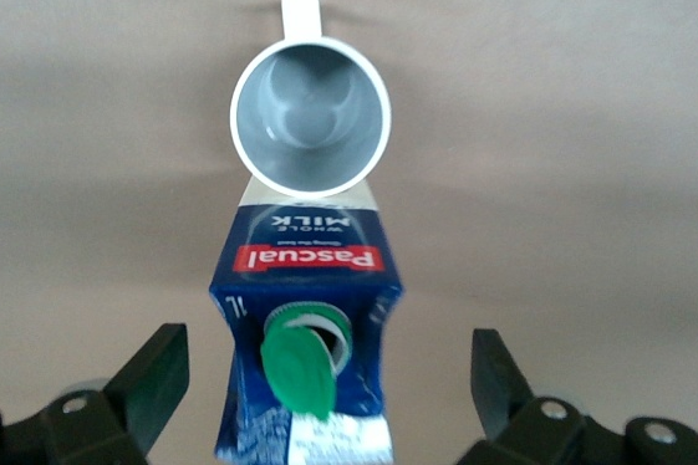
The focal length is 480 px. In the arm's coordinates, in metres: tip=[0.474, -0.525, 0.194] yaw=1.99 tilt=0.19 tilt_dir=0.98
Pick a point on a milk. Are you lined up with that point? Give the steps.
Milk: at (309, 346)
Going straight down, the gripper lands at: (330, 354)
Error right in the picture ≈ -0.007 m
Error up in the picture ≈ 0.009 m
Picture right, in the arm's axes = (cos(yaw), sin(yaw)) = (cos(1.99), sin(1.99)) = (-0.407, 0.913)
Picture up, in the arm's axes = (-sin(yaw), cos(yaw)) = (-0.913, -0.407)
Move = error right × picture right + error up × picture up = -0.007 × (-0.407, 0.913) + 0.009 × (-0.913, -0.407) = (-0.005, -0.010) m
New position = tip + move = (0.474, -0.525) + (-0.005, -0.010) = (0.469, -0.535) m
Length of the move = √((-0.005)² + (-0.010)²) = 0.011 m
Lined up (within 0.02 m)? 0.011 < 0.02, so yes
